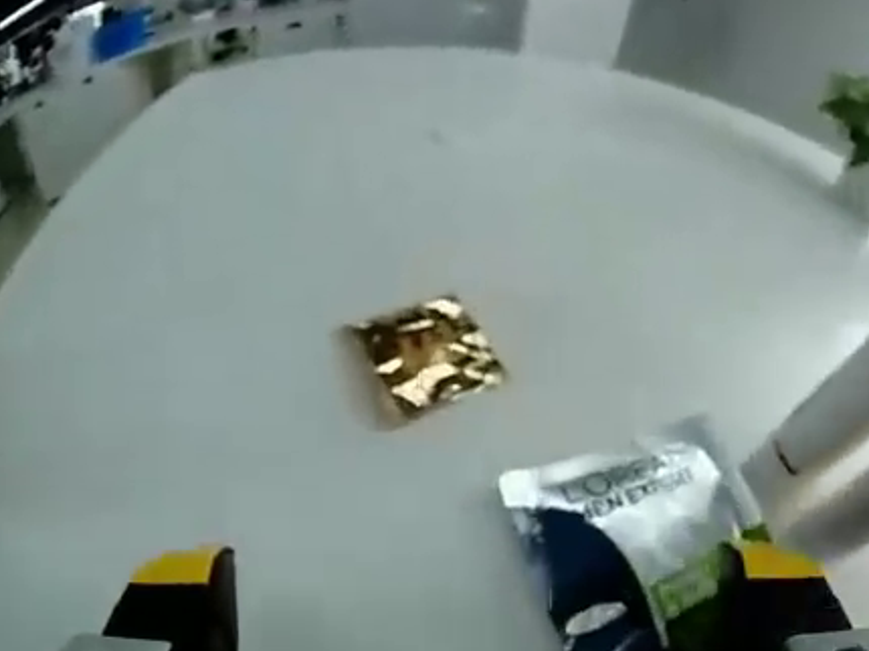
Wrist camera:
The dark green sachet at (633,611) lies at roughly 13.4 centimetres from the camera.
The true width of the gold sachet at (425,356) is 5.8 centimetres.
